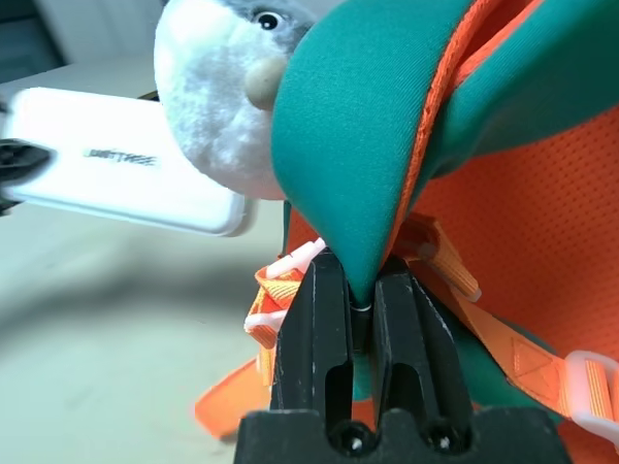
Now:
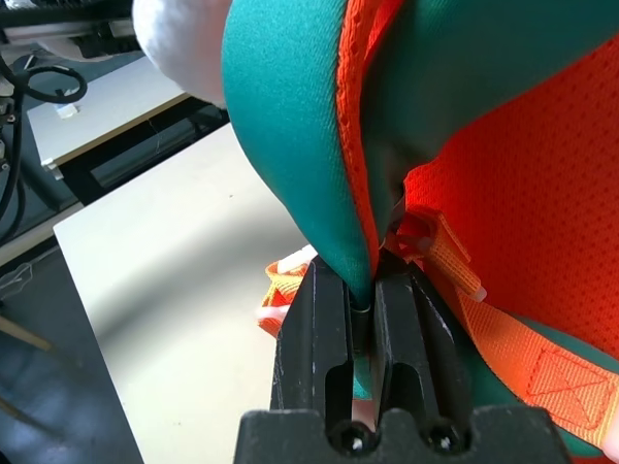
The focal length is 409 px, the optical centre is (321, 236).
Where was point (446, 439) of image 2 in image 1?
on the gripper
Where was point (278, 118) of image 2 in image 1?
moved
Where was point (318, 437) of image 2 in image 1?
on the gripper
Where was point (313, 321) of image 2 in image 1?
on the gripper
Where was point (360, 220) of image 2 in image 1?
moved
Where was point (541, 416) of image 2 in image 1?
on the gripper
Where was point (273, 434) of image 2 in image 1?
on the gripper
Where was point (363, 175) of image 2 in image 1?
moved
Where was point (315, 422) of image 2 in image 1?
on the gripper
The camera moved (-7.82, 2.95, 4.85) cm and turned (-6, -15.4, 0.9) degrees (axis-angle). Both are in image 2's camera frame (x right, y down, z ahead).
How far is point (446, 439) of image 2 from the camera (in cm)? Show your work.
Match in image 1: it moves with the camera, so can't triangulate
Depth by eye ≈ 6.5 cm
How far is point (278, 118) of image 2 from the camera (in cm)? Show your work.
Match in image 1: it moved, so can't triangulate
Depth by eye ≈ 8.7 cm
